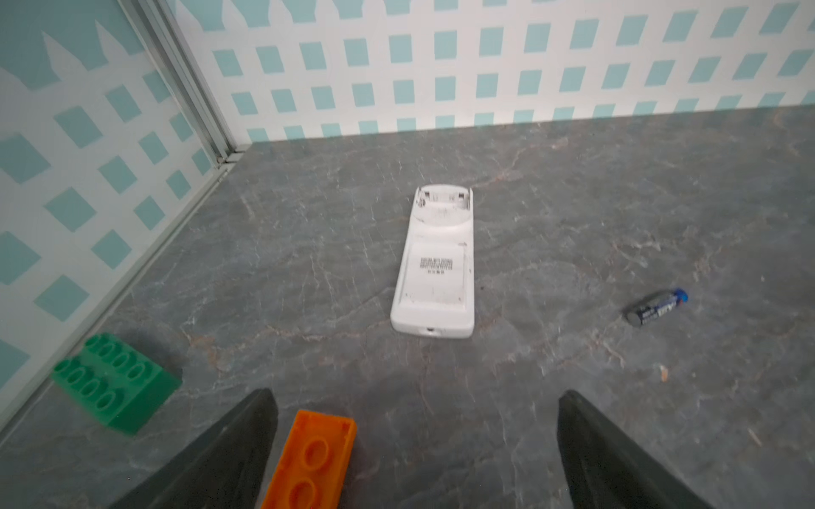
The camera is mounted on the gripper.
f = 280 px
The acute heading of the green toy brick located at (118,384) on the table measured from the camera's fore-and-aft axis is 60°.
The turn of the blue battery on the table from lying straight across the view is 21°.
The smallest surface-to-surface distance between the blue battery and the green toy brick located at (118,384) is 28.6 cm.
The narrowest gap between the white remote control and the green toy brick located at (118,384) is 13.4 cm.
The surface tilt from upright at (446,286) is 87°.
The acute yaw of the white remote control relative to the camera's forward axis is 14°.
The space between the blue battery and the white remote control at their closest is 10.1 cm.
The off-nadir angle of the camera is 44°.
